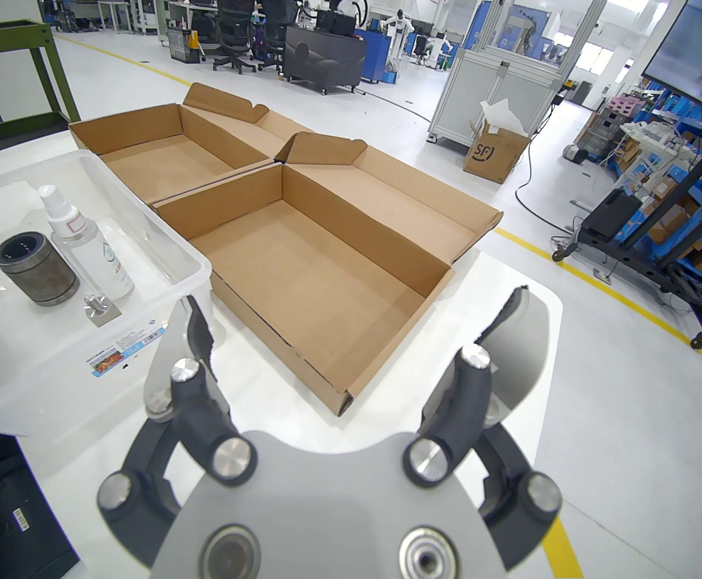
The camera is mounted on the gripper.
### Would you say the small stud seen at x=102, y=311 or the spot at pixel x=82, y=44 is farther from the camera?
spot at pixel x=82, y=44

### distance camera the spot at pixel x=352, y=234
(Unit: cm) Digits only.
41.0

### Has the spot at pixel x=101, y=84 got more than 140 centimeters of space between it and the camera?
Yes.

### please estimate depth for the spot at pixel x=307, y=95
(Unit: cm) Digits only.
302.9

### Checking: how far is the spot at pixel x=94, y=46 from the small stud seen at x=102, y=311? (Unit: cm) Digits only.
542.1

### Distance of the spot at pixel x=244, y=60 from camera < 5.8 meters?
Yes.

